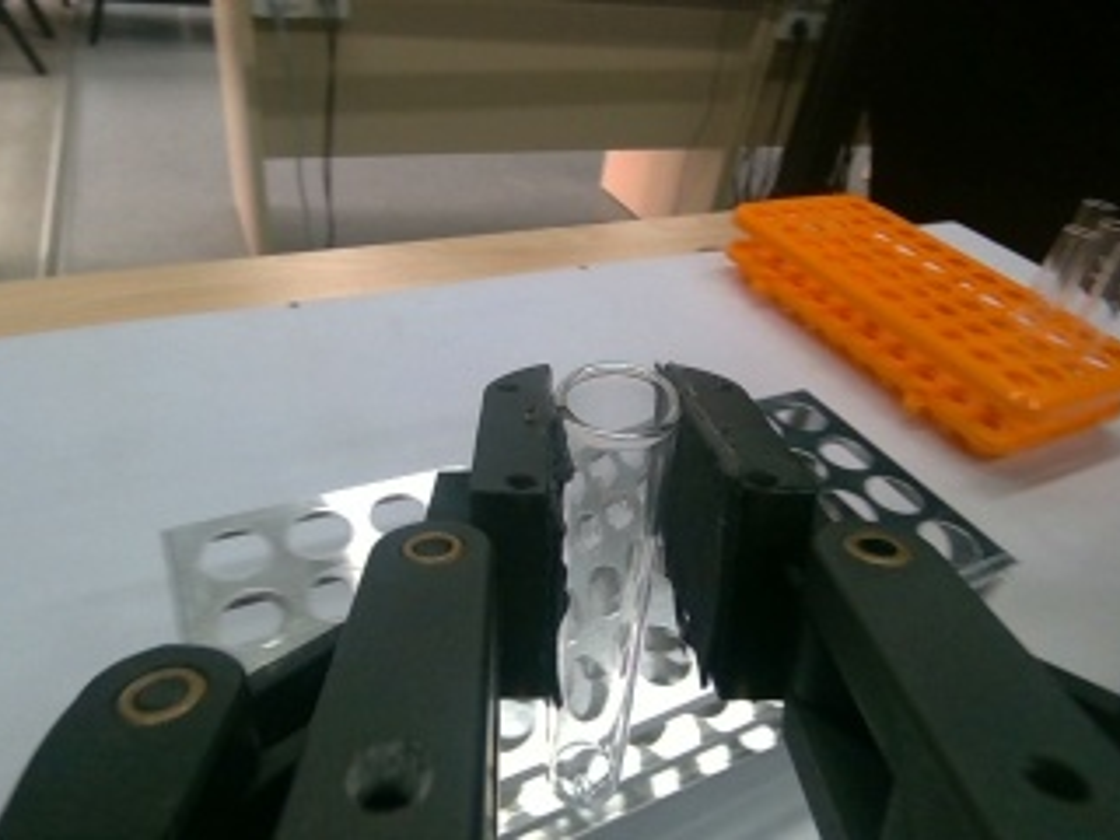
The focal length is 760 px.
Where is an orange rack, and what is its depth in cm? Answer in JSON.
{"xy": [953, 334], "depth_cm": 42.1}
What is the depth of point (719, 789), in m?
0.248
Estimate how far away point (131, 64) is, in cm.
301.2
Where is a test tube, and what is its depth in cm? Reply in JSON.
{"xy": [617, 400], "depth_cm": 10.5}
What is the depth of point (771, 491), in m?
0.079
